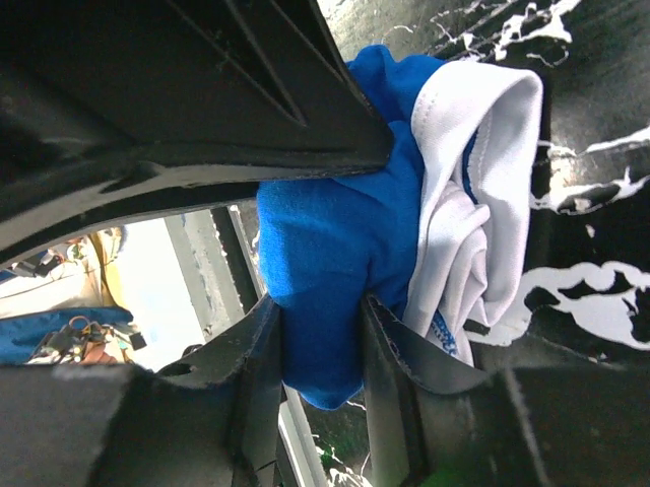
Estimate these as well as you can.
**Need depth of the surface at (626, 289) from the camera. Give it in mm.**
About 98 mm.

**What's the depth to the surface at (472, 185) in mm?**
About 114 mm.

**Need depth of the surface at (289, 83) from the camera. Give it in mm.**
About 89 mm.

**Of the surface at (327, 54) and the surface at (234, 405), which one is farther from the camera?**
The surface at (327, 54).

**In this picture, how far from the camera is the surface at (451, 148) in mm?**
About 105 mm.

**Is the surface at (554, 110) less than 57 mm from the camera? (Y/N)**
N.

